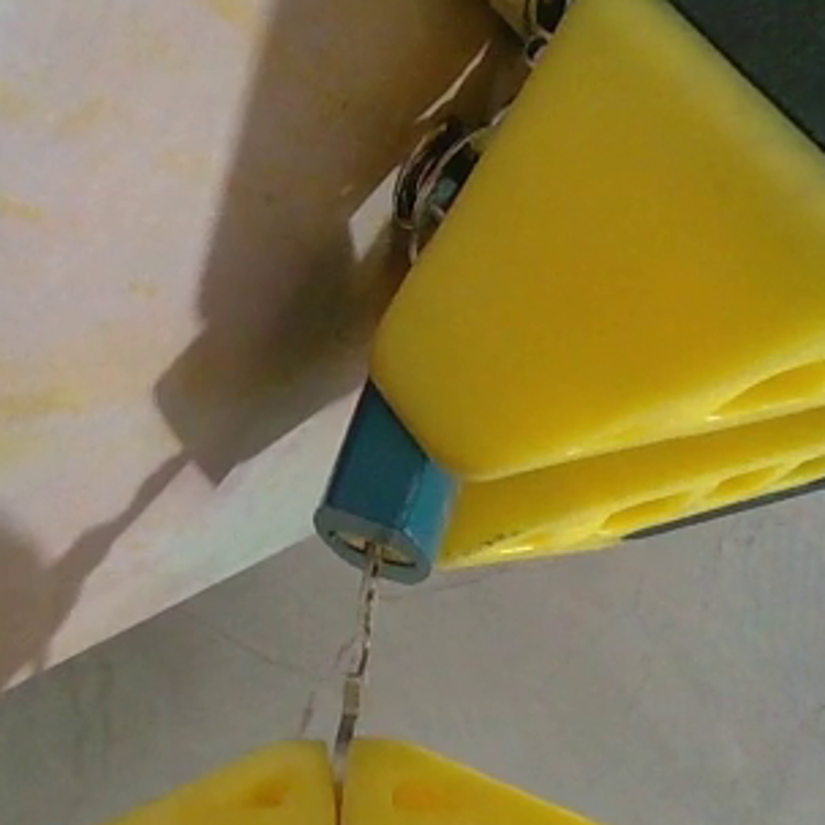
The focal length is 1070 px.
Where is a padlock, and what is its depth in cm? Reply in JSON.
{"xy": [382, 505], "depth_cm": 9.0}
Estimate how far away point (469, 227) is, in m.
0.09
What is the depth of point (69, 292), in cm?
8.2
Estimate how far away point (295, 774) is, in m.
0.08
